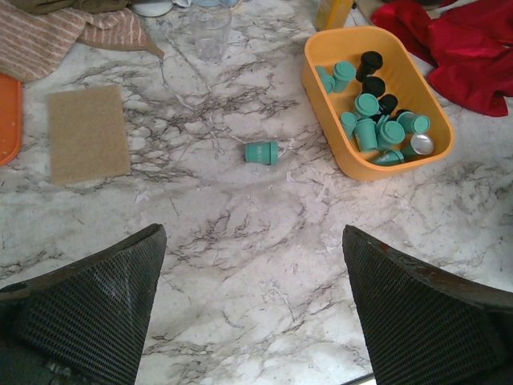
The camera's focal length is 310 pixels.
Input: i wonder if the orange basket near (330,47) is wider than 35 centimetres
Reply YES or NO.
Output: NO
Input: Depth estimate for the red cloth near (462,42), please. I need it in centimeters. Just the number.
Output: 55.4
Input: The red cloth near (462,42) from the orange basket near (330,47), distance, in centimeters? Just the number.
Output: 25.8
